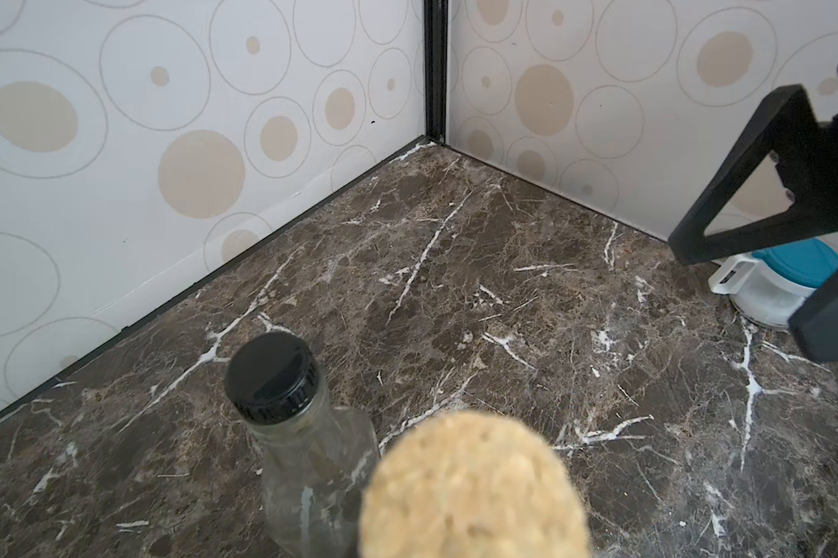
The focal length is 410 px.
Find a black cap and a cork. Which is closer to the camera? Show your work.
Black cap: at (273, 374), depth ≈ 13.5 cm
Cork: at (508, 554), depth ≈ 6.3 cm
Comparison: 6.3 < 13.5
Closer: cork
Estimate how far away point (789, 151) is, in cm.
17.9
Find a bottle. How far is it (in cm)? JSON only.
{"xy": [314, 440], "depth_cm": 15.6}
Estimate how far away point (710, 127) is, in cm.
54.6
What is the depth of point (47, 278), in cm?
42.0
